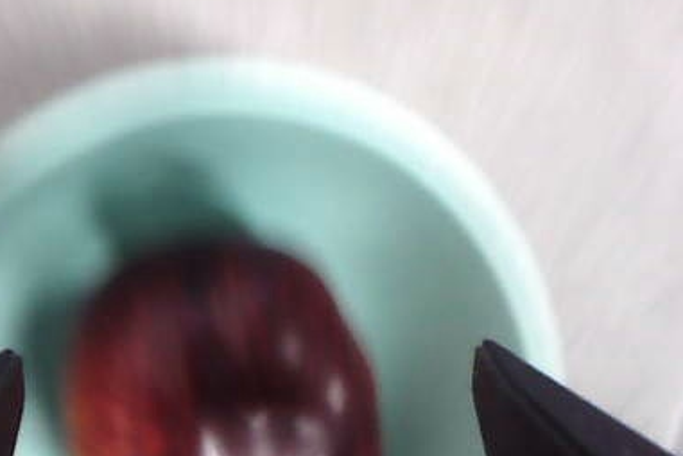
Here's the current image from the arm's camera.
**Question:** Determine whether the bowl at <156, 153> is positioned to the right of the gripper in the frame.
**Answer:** No.

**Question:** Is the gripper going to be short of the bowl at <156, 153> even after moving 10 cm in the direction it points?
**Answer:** No.

